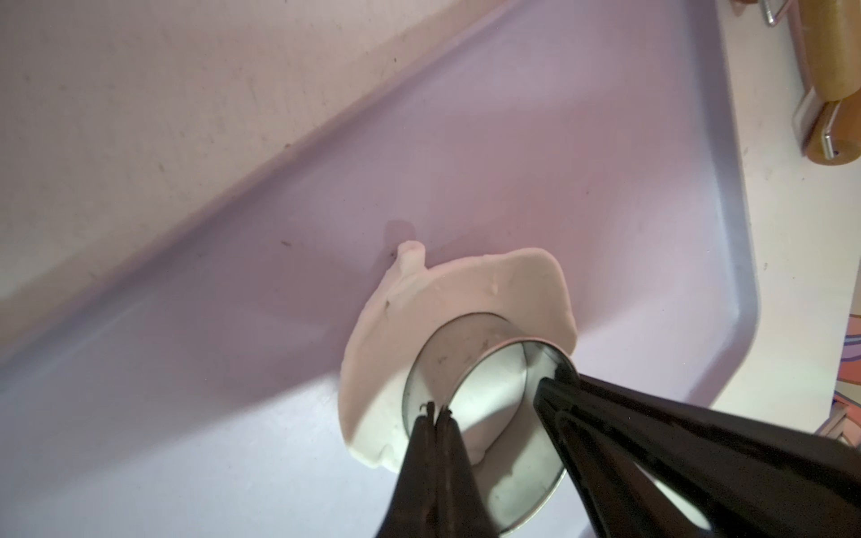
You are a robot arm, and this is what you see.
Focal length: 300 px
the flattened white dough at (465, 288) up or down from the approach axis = up
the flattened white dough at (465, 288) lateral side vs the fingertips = right
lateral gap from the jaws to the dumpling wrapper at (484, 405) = 2.2 centimeters to the right
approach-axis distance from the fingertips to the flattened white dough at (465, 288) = 3.6 centimeters
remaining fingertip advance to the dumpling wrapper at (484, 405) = 2.5 centimeters
